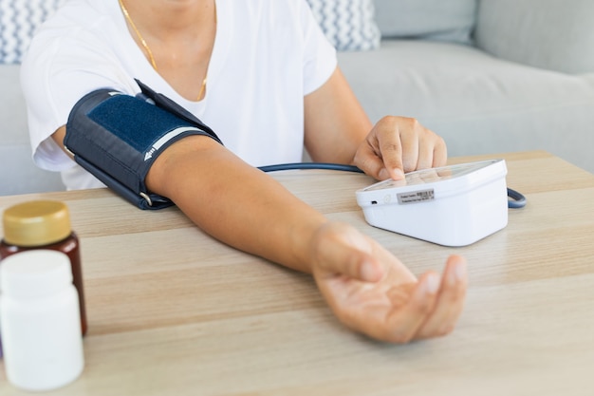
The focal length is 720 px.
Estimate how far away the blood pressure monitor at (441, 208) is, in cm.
72.4
